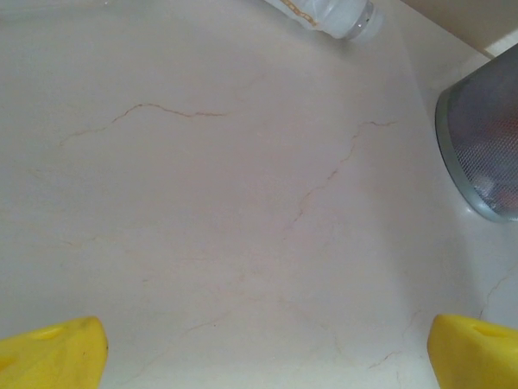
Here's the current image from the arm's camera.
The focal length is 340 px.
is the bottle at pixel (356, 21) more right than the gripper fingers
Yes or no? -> yes
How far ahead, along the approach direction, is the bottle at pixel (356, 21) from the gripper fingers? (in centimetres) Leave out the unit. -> 32.1
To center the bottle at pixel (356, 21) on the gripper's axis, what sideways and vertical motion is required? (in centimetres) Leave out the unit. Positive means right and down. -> (9.2, -9.4)
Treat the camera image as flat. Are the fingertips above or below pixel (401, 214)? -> below
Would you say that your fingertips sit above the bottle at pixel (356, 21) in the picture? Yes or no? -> no
